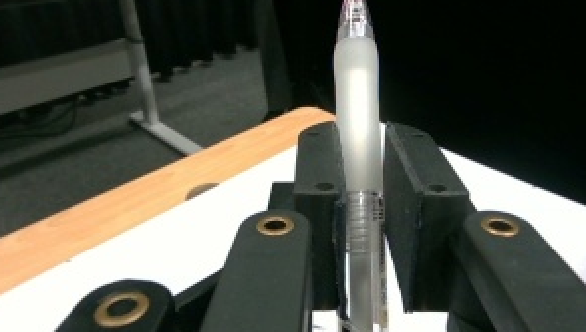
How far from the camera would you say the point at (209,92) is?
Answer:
Along the camera's viewing axis, the point at (209,92) is 2.26 m out.
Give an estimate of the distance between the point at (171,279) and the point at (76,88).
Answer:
The straight-line distance between the point at (171,279) and the point at (76,88) is 1.55 m.
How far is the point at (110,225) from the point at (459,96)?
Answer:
The point at (459,96) lies at a distance from the point at (110,225) of about 0.66 m.
